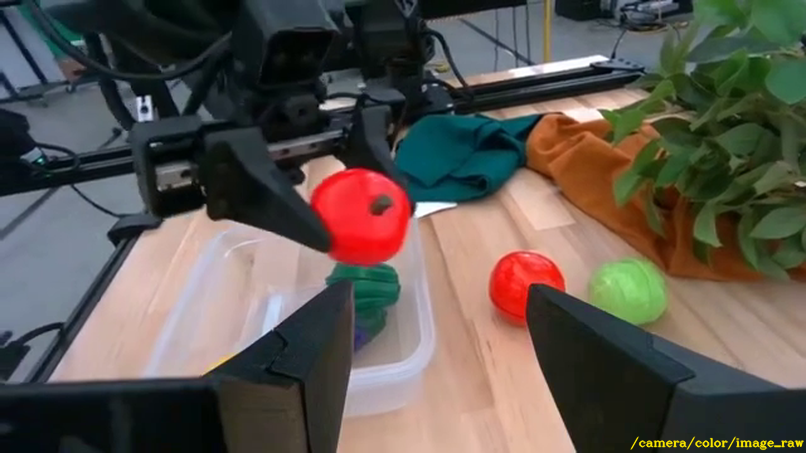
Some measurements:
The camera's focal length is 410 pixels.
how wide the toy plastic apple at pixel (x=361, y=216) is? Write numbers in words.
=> Five centimetres
